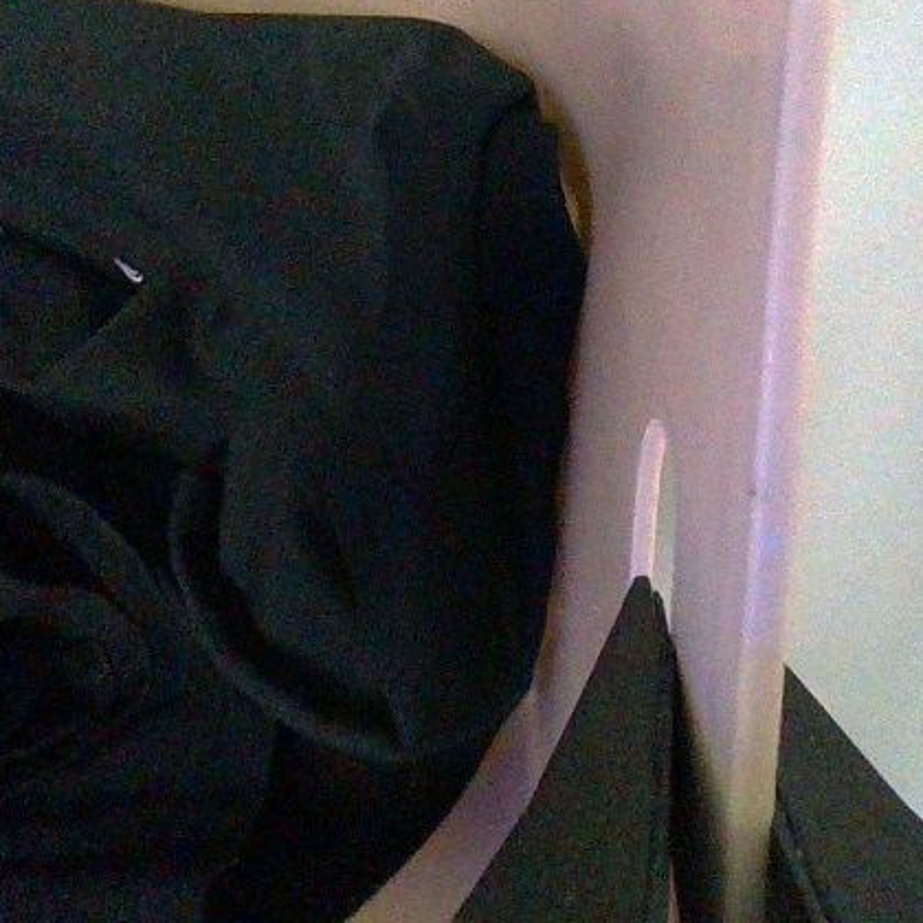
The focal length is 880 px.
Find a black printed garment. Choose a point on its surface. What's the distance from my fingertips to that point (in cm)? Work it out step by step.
Where the fingertips would meet: pixel (649, 603), depth ≈ 10.0 cm
Black printed garment: pixel (231, 280), depth ≈ 21.7 cm
Forward = object depth − fingertip depth = 21.7 − 10.0 = 11.7 cm
Right of the fingertips ≈ -9.5 cm
Down from the fingertips ≈ -5.4 cm
Distance = √(forward² + right² + down²) = √(11.7² + (-9.5)² + (-5.4)²) = 16.0 cm
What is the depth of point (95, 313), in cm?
24.5
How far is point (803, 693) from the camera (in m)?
0.077
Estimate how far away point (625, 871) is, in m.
0.061
